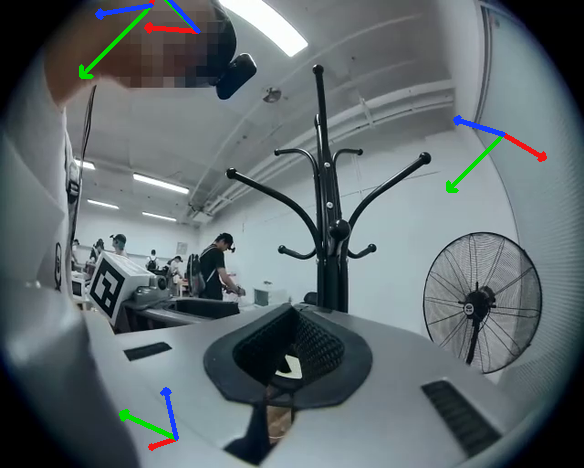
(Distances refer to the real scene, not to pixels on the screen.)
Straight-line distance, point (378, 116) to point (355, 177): 2.4 ft.
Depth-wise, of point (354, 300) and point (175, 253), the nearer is point (354, 300).
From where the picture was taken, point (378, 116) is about 3.2 ft away.
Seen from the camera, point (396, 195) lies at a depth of 3.9 ft.
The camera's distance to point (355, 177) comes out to 5.0 ft.
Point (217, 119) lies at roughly 5.8 ft from the camera.
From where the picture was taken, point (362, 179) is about 4.8 ft away.
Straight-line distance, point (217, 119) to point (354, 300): 10.8 ft.
